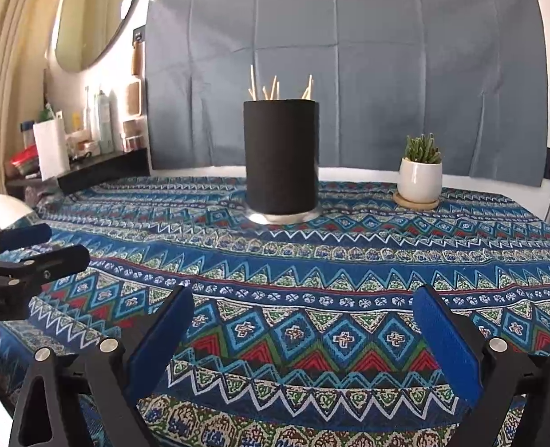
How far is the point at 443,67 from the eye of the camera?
1.532 ft

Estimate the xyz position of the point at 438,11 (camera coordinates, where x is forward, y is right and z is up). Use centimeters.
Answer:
(41.2, 37.4, 50.0)

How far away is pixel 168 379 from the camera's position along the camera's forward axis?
0.470ft

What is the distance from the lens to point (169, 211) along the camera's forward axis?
427mm

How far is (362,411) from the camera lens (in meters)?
0.119

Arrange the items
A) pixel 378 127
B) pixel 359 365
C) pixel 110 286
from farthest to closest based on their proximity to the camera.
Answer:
pixel 378 127, pixel 110 286, pixel 359 365

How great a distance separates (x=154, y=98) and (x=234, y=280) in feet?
2.367

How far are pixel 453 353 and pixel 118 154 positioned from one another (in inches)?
34.79

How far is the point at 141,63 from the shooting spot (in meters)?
0.686

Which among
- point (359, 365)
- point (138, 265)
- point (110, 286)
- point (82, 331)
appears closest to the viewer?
point (359, 365)

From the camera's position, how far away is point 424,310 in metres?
0.094

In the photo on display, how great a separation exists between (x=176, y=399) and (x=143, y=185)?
0.573 metres

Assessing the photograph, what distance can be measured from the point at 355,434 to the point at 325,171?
0.606m

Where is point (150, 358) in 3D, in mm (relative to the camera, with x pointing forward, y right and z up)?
(72, -40, -43)

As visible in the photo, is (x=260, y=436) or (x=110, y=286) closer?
(x=260, y=436)

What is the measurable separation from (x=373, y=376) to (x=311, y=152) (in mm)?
287

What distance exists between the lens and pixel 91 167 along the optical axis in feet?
1.959

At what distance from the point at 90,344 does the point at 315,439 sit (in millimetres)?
173

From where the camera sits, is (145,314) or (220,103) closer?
(145,314)

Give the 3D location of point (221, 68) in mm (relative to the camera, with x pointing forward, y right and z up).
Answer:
(627, -148, 401)

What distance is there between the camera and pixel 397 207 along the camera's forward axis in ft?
1.335

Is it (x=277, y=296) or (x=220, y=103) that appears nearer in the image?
(x=277, y=296)

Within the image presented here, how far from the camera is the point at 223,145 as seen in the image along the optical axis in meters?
0.711
